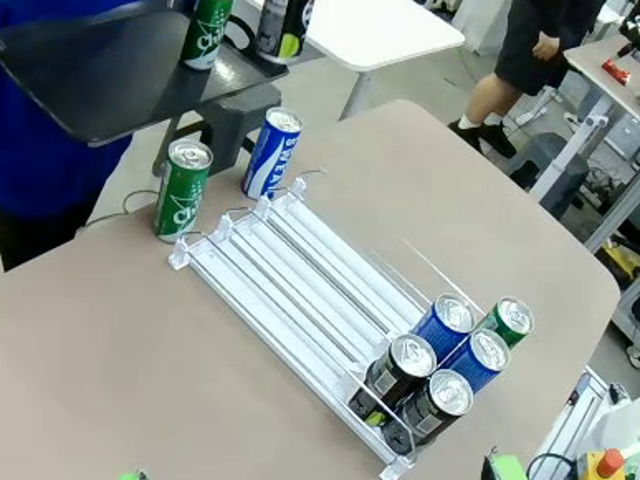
**Question:** need width of the blue can seen at [447, 323]
Report lengths in meters. Leave out the unit.
**Answer:** 0.061

**Question:** Compare the green can seen at [215, 0] with the blue can seen at [447, 323]: which one is closer to the camera?
**Answer:** blue can

